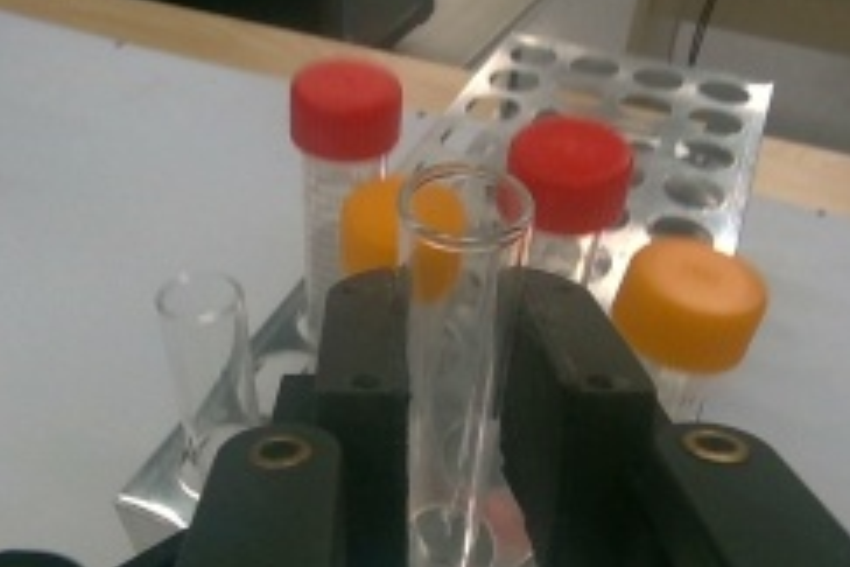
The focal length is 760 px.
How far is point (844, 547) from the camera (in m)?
0.061
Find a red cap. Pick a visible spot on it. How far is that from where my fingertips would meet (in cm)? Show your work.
Where the fingertips would meet: pixel (457, 401), depth ~ 11.2 cm
Red cap: pixel (344, 89), depth ~ 13.8 cm
Forward = object depth - fingertip depth = 13.8 - 11.2 = 2.6 cm
Right of the fingertips ~ -1.8 cm
Down from the fingertips ~ -5.5 cm
Total distance = sqrt(forward**2 + right**2 + down**2) = sqrt(2.6**2 + (-1.8)**2 + (-5.5)**2) = 6.3 cm
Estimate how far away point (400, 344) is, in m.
0.088
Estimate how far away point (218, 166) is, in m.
0.364
